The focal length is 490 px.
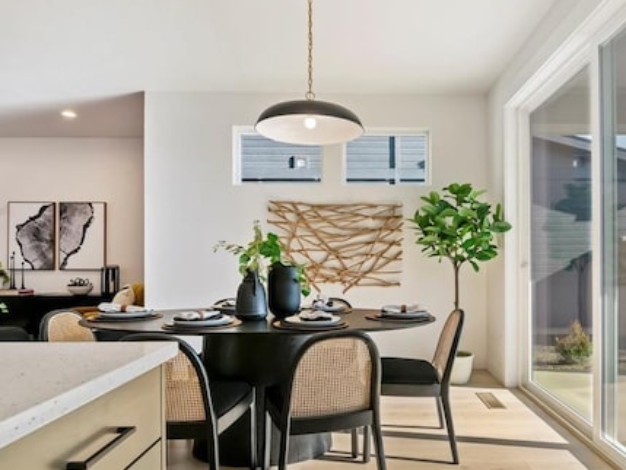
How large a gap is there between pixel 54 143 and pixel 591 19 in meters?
6.26

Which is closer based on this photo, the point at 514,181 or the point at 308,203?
the point at 514,181

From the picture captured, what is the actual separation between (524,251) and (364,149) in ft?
6.00

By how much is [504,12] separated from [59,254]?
229 inches

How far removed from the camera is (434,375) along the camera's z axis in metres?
2.35

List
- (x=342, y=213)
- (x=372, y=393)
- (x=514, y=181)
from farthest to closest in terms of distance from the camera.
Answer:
(x=342, y=213)
(x=514, y=181)
(x=372, y=393)

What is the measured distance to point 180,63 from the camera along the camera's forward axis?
411cm

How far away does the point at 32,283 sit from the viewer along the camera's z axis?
6571 millimetres

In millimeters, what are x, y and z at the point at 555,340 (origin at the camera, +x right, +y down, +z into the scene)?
(1718, 750, 3260)

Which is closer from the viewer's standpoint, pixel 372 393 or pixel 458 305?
pixel 372 393

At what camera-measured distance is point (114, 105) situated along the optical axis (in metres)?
5.24

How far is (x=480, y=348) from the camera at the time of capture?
14.8ft

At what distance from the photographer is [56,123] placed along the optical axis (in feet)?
19.4

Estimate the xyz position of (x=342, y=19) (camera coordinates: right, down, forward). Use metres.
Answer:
(0.20, -1.40, 3.22)

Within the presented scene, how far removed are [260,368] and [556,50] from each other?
8.33 ft

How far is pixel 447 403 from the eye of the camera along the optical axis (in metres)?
2.36

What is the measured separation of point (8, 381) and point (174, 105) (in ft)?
14.2

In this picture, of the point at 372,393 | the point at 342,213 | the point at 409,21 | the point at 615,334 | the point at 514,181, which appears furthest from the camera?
the point at 342,213

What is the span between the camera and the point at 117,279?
6386 millimetres

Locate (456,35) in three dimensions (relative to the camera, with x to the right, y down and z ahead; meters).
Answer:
(1.01, -1.40, 3.39)

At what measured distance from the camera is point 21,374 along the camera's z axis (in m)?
0.89

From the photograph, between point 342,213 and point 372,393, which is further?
point 342,213

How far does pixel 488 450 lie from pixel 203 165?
3523 mm
